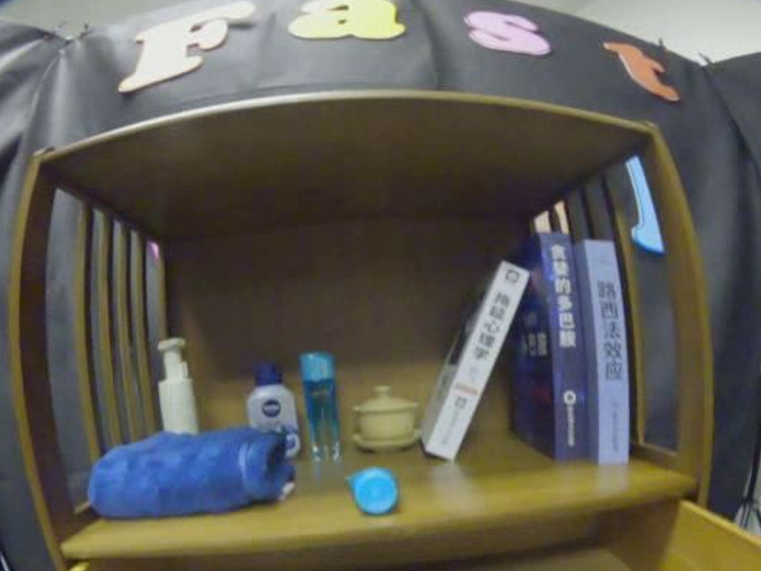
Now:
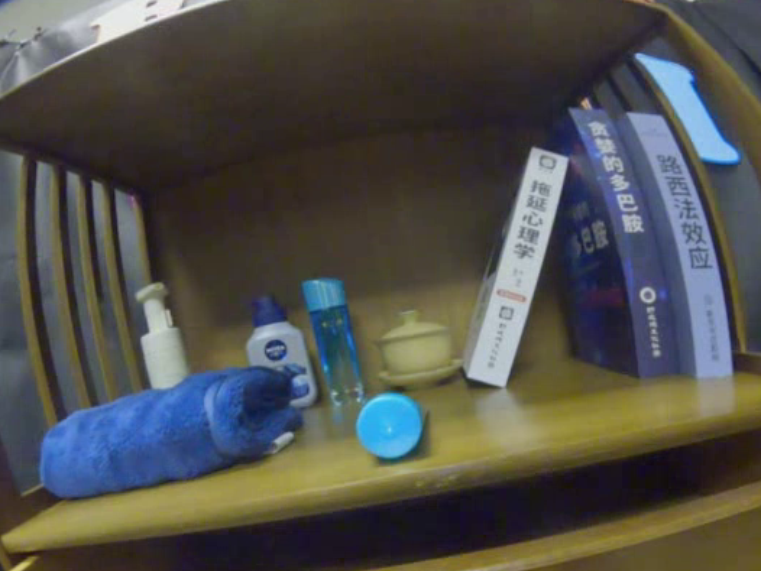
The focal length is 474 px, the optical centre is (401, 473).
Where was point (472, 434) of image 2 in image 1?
[428, 498]
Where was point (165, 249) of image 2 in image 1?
[180, 298]
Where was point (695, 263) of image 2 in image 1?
[609, 375]
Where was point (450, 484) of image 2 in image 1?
[414, 534]
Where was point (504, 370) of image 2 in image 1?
[454, 446]
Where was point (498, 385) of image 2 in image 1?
[448, 458]
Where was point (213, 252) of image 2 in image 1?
[223, 310]
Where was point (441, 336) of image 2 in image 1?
[408, 412]
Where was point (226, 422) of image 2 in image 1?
[255, 475]
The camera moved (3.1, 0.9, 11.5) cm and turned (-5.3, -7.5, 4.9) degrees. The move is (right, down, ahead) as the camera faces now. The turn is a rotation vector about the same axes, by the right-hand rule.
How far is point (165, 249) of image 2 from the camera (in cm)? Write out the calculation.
Same point in image 1: (180, 298)
Lens distortion: too large to triangulate
Estimated depth ≈ 46.6 cm
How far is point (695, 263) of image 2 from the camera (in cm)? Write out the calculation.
Same point in image 1: (609, 375)
Lens distortion: too large to triangulate
Estimated depth ≈ 25.7 cm
